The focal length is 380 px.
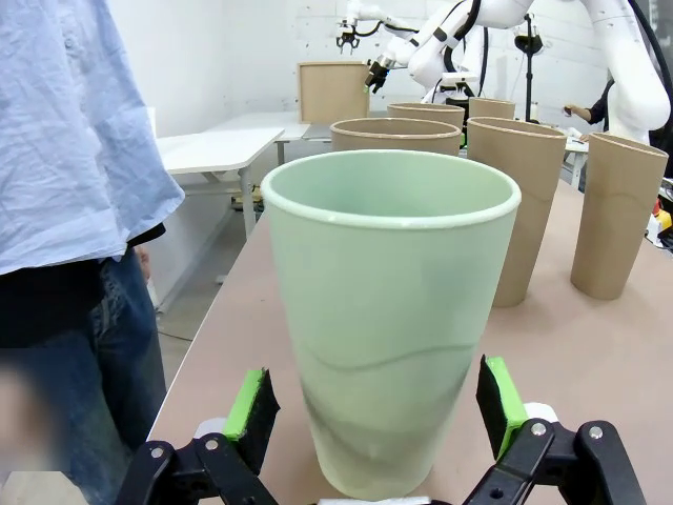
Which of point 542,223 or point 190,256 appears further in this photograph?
point 190,256

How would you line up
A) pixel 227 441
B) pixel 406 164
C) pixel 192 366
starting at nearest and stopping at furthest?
pixel 227 441 → pixel 406 164 → pixel 192 366

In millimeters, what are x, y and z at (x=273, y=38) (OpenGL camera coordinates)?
(-540, 1872, -2841)

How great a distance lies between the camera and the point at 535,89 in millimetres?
2849

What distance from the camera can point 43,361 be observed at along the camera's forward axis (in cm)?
33.3

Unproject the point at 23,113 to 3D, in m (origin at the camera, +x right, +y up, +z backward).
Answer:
(-0.288, 0.134, -0.245)

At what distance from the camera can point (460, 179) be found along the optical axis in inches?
5.88

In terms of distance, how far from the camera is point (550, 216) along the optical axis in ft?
1.771

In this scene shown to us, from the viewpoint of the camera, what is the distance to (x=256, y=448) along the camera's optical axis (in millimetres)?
104

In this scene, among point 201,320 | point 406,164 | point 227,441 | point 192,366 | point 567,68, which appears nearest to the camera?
point 227,441

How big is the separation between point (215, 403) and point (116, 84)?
381 millimetres

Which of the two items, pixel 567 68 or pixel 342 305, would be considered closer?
pixel 342 305

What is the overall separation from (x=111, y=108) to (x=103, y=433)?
17.34 inches

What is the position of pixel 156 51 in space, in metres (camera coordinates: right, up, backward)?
(-0.967, 1.107, -1.662)

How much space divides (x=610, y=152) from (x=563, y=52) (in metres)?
3.481

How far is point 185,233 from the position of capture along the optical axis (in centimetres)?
223.1

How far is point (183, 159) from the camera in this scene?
1005 millimetres

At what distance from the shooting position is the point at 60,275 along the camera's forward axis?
0.329m

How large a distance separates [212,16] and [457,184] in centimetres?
303.8

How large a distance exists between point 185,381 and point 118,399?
38.8 cm

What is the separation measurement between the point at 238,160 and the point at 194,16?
1899 mm

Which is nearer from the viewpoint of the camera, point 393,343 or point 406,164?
point 393,343

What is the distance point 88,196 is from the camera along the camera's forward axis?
0.308 meters
